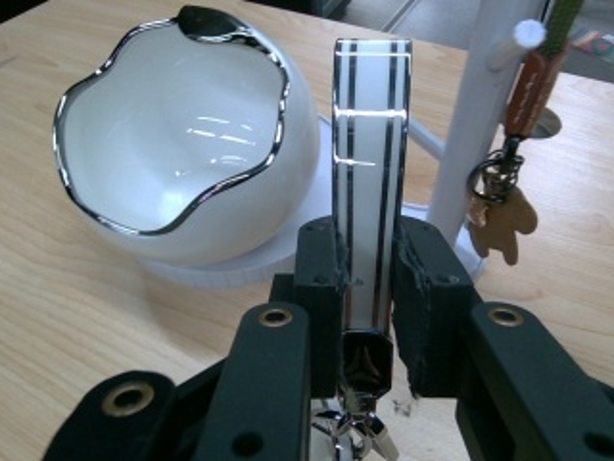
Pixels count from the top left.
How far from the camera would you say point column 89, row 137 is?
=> 23.4 centimetres
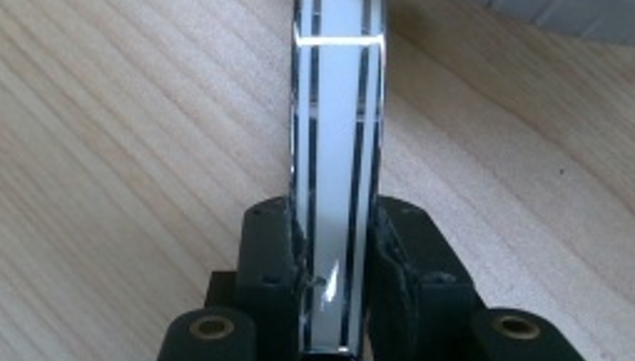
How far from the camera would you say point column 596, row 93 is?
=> 12.3 centimetres
